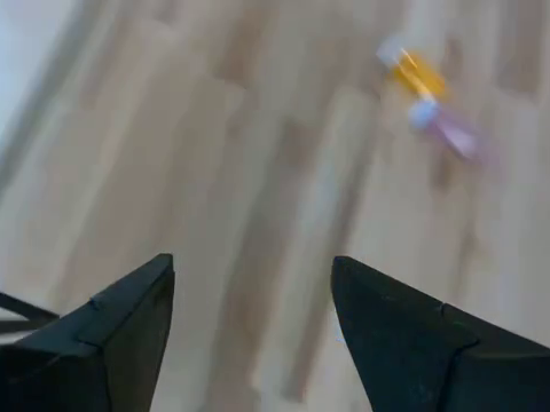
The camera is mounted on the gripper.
<question>How far are the fingers' ends from the white cap located at [424, 109]?</question>
<answer>305 millimeters</answer>
